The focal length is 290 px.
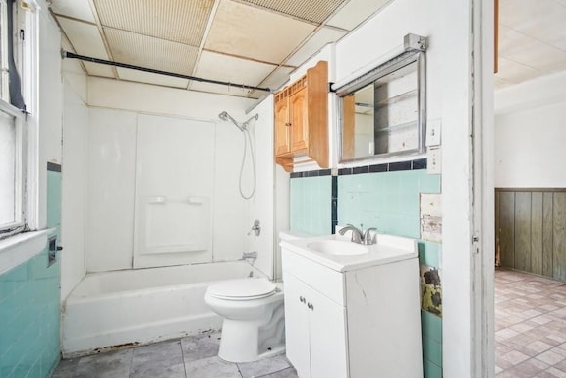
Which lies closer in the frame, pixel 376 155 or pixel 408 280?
pixel 408 280

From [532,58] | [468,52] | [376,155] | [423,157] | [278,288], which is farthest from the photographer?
[532,58]

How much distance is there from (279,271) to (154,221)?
1357 mm

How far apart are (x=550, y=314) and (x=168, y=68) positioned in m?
4.05

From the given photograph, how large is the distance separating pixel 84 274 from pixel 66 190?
93 centimetres

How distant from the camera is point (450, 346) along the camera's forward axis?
129 cm

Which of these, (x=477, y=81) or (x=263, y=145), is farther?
(x=263, y=145)

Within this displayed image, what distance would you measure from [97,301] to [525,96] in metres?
4.90

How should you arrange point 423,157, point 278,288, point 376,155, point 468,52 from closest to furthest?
point 468,52, point 423,157, point 376,155, point 278,288

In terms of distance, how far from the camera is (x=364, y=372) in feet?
4.20

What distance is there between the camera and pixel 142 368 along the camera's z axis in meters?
1.85

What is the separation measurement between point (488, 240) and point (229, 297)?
1.49 m

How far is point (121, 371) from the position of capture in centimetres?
182

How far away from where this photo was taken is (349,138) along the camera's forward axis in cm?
206

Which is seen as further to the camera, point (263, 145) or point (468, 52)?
point (263, 145)

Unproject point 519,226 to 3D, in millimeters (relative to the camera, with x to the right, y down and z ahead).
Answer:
(3239, 520, 4008)

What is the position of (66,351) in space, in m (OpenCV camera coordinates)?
(-1.47, 1.10, 1.95)

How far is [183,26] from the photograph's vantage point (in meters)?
1.91

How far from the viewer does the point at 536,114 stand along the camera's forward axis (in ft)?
12.6

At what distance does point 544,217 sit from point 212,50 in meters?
4.39

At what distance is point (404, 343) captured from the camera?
138cm

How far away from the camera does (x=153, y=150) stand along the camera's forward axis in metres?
2.94

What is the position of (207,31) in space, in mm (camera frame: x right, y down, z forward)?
(-508, -1063, 1970)
